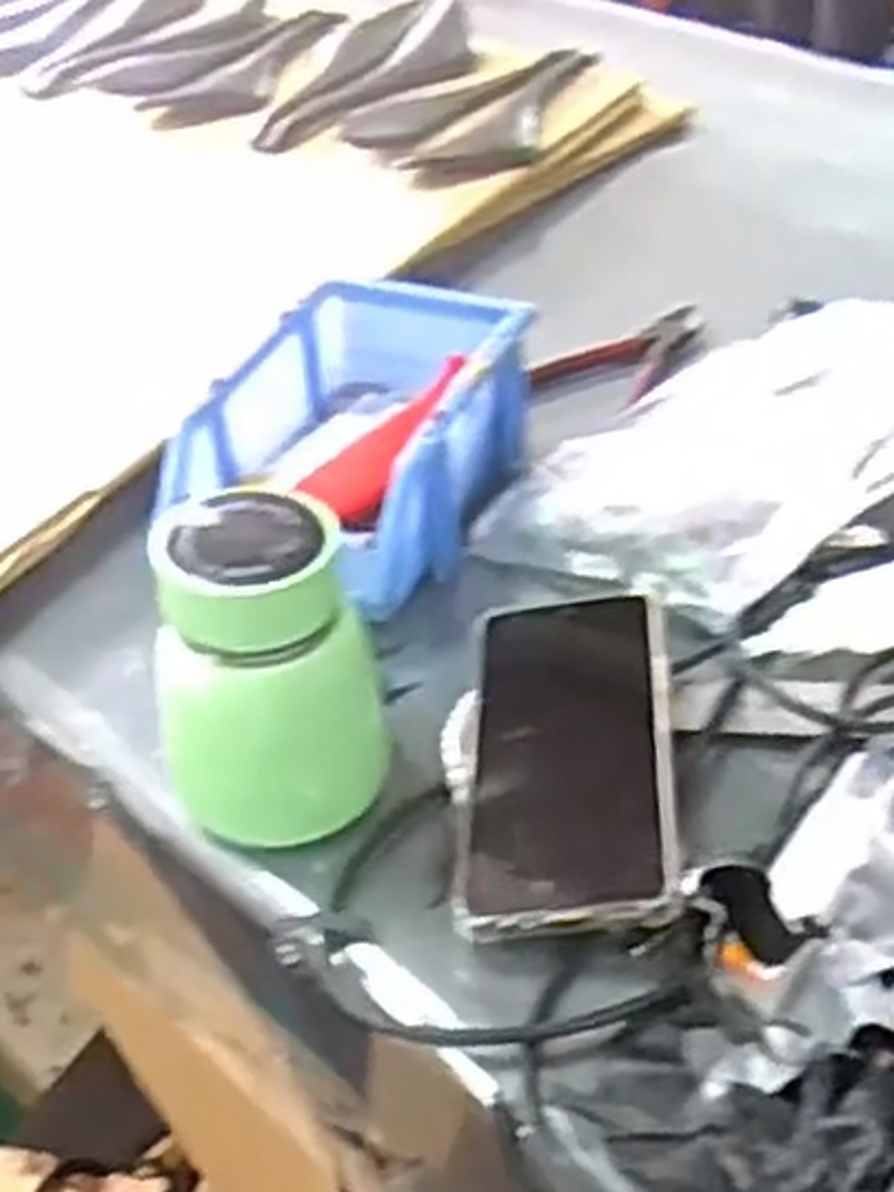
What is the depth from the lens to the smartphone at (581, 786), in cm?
56.1
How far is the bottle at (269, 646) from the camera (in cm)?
54.6
